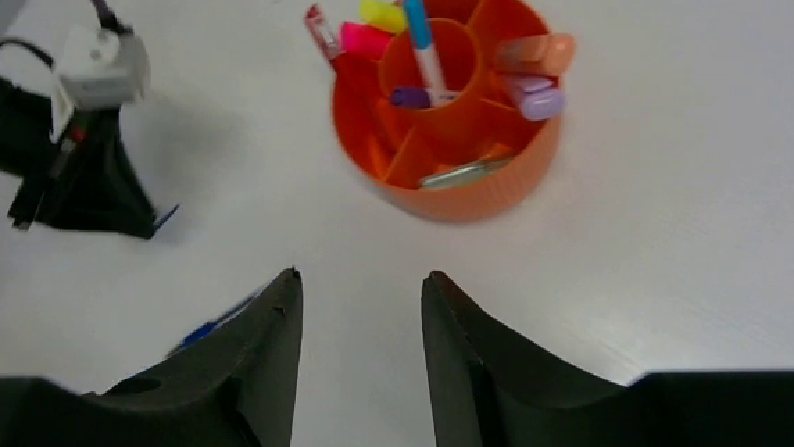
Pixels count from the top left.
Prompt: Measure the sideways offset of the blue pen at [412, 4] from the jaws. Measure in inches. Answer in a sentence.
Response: Measured left/right from the fingertips, the blue pen at [412, 4] sits 1.1 inches to the right.

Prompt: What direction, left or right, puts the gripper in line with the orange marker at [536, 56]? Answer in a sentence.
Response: Relative to the gripper, the orange marker at [536, 56] is on the right.

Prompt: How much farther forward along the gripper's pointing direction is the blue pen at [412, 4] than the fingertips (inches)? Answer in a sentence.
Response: The approach-axis offset between the TCP and the blue pen at [412, 4] is 8.5 inches.

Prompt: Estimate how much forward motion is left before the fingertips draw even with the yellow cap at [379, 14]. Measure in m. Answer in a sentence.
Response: The fingertips would draw even with the yellow cap at [379, 14] after a forward move of 0.242 metres.

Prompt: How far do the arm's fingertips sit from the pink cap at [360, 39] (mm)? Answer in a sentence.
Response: From the fingertips, the distance to the pink cap at [360, 39] comes to 248 millimetres.

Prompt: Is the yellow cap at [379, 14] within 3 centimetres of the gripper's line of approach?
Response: No.

